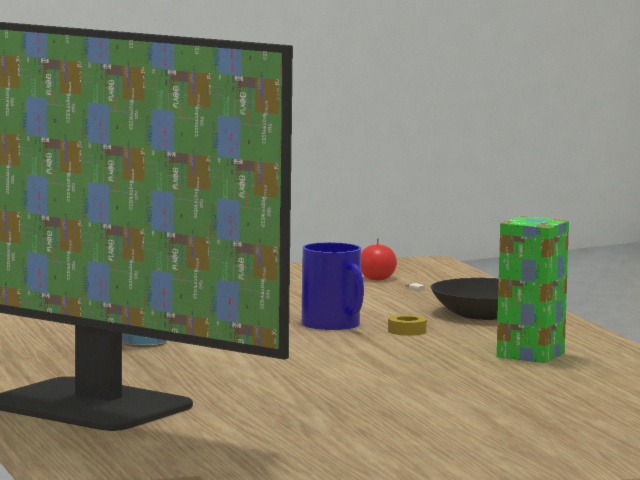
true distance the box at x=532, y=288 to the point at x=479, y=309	0.26 m.
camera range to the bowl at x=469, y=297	3.63 m.
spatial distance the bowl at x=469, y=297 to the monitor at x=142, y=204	0.76 m.
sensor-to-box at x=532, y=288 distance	3.39 m.
